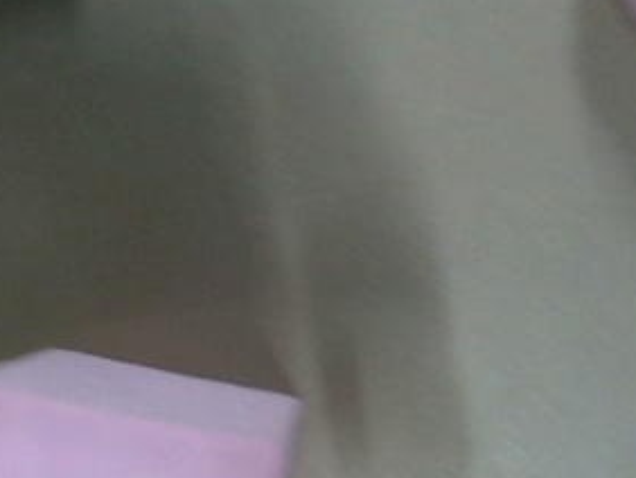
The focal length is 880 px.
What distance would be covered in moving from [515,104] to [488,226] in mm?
30

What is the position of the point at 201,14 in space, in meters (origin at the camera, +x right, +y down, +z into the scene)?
(-0.029, -0.055, 0.217)

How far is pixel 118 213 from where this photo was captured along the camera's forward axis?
0.21 m

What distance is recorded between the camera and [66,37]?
0.22 m

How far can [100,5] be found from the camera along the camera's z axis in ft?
0.71

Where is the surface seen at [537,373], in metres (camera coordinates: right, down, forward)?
(0.053, 0.033, 0.215)

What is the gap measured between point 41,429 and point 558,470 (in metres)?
0.12

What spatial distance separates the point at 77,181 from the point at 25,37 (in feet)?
0.13

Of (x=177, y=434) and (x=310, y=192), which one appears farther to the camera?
(x=310, y=192)

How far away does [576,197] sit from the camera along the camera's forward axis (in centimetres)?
21.6

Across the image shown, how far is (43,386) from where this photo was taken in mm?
167

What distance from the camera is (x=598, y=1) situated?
0.711 feet

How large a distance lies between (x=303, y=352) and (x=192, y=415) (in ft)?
0.17

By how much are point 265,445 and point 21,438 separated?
0.04 meters

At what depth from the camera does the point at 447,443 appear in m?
0.21

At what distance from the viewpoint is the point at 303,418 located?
0.704ft

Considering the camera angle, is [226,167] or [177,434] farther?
[226,167]

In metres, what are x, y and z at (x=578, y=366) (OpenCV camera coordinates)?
(0.062, 0.031, 0.215)

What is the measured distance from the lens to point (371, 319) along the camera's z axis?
0.21m

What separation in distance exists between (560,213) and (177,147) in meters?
0.09
